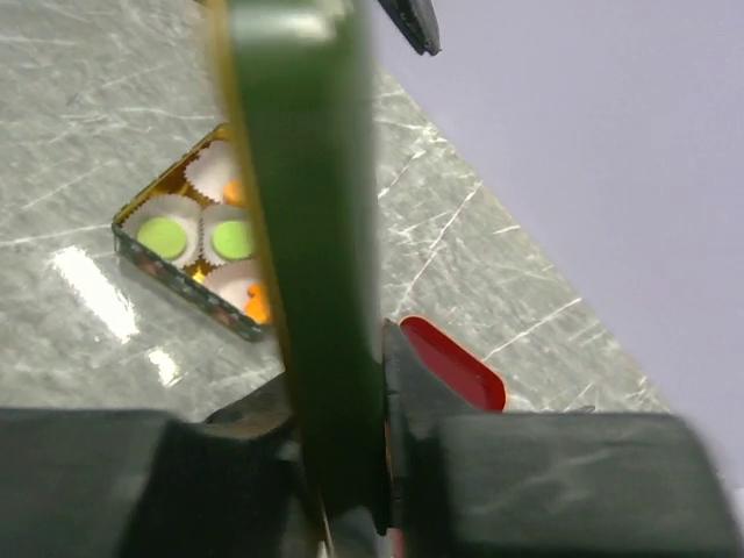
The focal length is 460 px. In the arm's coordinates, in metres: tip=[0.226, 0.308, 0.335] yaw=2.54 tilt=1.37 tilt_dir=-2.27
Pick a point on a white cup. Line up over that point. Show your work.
White cup: at (212, 174)
Going straight down, the gripper lands at: (229, 444)
Offset right in the picture: about -0.063 m
Offset up in the picture: about 0.274 m
Picture right, in the arm's axes = (cos(yaw), sin(yaw)) = (cos(2.54), sin(2.54)) = (-0.824, 0.566)
Picture up, in the arm's axes = (-sin(yaw), cos(yaw)) = (-0.566, -0.824)
Move = offset right * picture right + offset up * picture up = -0.063 * (-0.824, 0.566) + 0.274 * (-0.566, -0.824) = (-0.103, -0.261) m
New position = tip + move = (0.226, 0.308) + (-0.103, -0.261) = (0.123, 0.047) m
Length of the move = sqrt((-0.103)^2 + (-0.261)^2) = 0.281 m
Already lined up (within 0.02 m)? 0.281 >= 0.02, so no
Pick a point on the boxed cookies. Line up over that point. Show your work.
Boxed cookies: at (163, 238)
Going straight down, the gripper lands at: (229, 444)
Offset right in the picture: about -0.093 m
Offset up in the picture: about 0.183 m
Picture right, in the arm's axes = (cos(yaw), sin(yaw)) = (cos(2.54), sin(2.54)) = (-0.824, 0.566)
Picture up, in the arm's axes = (-sin(yaw), cos(yaw)) = (-0.566, -0.824)
Move = offset right * picture right + offset up * picture up = -0.093 * (-0.824, 0.566) + 0.183 * (-0.566, -0.824) = (-0.027, -0.203) m
New position = tip + move = (0.226, 0.308) + (-0.027, -0.203) = (0.199, 0.105) m
Length of the move = sqrt((-0.027)^2 + (-0.203)^2) = 0.205 m
Already lined up (within 0.02 m)? 0.205 >= 0.02, so no
